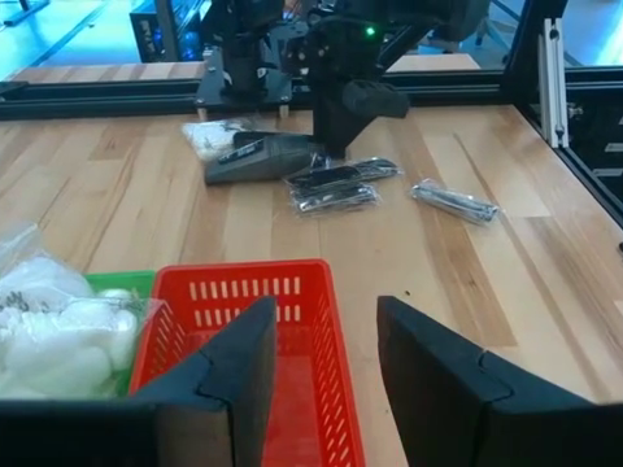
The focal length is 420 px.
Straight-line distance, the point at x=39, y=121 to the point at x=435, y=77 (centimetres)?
54.4 centimetres

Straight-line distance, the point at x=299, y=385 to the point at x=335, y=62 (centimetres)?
27.3 centimetres

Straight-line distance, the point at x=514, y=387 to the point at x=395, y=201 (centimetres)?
36.2 centimetres

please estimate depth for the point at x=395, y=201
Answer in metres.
0.417 metres

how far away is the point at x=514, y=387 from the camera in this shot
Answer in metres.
0.063 metres

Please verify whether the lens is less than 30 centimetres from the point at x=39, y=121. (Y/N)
N

